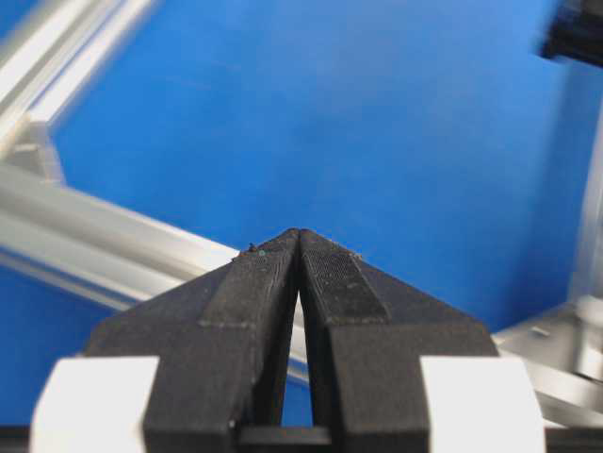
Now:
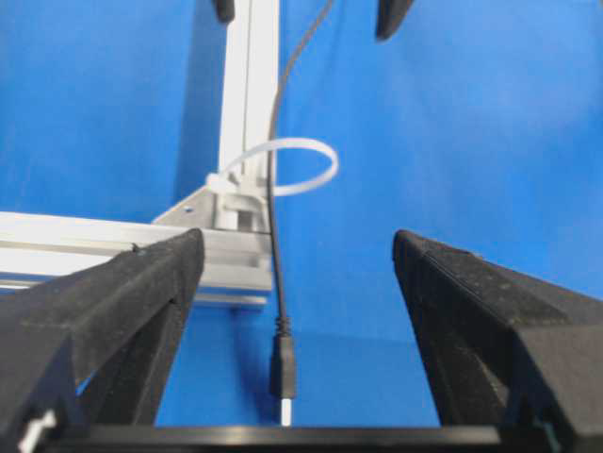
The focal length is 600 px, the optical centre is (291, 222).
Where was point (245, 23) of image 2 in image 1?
out of view
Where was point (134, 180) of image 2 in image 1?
[456, 272]
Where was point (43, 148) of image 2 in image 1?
[353, 206]
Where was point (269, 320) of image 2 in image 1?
out of view
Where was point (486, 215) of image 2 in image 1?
out of view
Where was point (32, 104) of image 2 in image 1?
[348, 149]
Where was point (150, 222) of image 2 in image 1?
hidden
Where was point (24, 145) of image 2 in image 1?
[332, 198]
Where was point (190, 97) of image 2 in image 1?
[538, 178]
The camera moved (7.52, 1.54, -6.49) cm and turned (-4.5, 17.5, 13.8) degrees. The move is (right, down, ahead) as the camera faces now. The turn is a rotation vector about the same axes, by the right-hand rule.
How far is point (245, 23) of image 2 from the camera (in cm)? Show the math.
Same point in image 1: out of view, so can't triangulate
Estimated depth: about 35.9 cm
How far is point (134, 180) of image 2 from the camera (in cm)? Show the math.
Same point in image 1: (456, 272)
Lens distortion: small
Without the rotation = (456, 272) rotated by (4.5, -17.5, -13.8) degrees = (272, 206)
Shift in x = 272 - 134 = 138 px
Pixels from centre = 272 - 291 = -19 px
Depth = (focal length * move right - pixels from centre * move ahead) / shift = (600 * 7.52 - (-19) * (-6.49)) / 138 = (4512 - 123.31) / 138 = 4388.69 / 138 = 31.8 cm
